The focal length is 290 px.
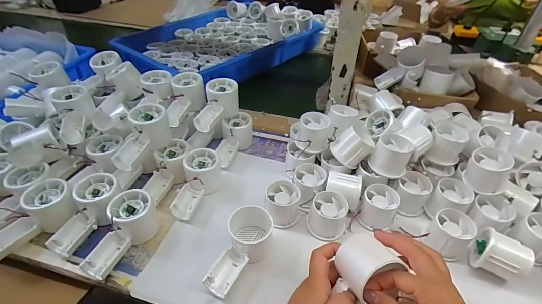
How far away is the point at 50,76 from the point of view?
58.5 centimetres

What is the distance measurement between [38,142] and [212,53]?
1.600 feet

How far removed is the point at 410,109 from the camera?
1.771ft

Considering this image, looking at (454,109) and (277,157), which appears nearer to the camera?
(277,157)

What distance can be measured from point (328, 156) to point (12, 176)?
19.32 inches

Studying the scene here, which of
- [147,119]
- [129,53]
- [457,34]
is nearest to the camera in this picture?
[147,119]

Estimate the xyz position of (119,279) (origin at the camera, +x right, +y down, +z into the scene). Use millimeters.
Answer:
(-194, 164, 372)

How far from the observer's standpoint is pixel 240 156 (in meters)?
0.557

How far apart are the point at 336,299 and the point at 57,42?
847 mm

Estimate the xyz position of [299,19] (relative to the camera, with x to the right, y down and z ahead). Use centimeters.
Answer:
(9.3, -42.8, 93.3)

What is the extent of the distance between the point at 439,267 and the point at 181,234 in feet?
1.075

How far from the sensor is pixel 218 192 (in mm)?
482

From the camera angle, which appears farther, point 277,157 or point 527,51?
point 527,51

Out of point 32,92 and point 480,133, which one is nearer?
point 480,133

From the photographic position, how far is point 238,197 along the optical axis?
471 mm

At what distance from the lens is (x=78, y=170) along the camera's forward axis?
0.485m

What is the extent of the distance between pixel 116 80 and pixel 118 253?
0.359 metres

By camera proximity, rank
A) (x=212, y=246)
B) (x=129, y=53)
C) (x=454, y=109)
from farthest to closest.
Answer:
1. (x=129, y=53)
2. (x=454, y=109)
3. (x=212, y=246)

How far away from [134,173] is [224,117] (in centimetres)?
18.6

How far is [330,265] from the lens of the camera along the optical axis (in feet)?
1.097

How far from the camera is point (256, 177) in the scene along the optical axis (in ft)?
1.636

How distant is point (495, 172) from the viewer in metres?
0.412

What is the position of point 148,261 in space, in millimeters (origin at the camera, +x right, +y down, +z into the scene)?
(-166, 149, 395)
